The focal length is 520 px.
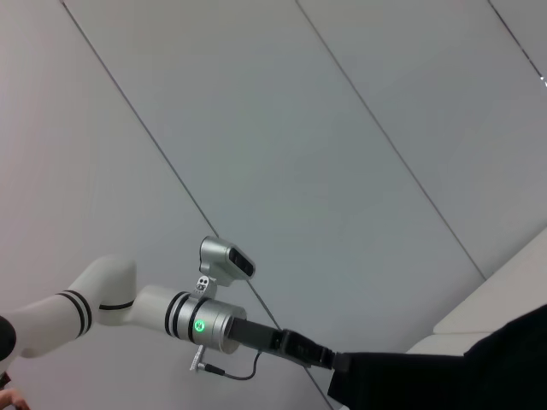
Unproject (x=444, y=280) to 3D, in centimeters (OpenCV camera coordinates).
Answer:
(31.1, 13.9, 97.6)

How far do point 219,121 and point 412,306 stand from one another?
0.485m

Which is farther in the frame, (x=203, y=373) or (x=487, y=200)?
(x=487, y=200)

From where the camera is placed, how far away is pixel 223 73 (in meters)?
0.927

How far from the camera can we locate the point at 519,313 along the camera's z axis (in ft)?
2.468

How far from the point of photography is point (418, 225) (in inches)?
38.52

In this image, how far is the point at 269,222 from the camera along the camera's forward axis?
912 millimetres

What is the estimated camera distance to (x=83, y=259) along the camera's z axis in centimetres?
83.1

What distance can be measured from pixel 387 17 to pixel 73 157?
2.089ft

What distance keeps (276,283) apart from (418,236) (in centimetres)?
28.8

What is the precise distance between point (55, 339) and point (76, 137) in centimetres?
41.2

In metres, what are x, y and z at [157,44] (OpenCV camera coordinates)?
(-0.211, -0.282, 0.906)

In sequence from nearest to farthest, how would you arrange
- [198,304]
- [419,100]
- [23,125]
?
[198,304]
[23,125]
[419,100]

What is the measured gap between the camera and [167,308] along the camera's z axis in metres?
0.617

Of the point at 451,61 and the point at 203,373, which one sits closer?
the point at 203,373

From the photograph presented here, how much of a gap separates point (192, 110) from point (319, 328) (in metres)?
0.441

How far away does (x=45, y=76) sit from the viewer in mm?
857

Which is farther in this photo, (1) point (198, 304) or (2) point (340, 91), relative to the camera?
(2) point (340, 91)

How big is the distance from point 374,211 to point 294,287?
209 millimetres

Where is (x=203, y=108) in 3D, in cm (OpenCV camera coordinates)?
(-13.2, -17.2, 91.2)

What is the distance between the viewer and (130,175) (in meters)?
0.868

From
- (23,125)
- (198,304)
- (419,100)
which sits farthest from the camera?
(419,100)

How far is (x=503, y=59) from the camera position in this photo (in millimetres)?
1057
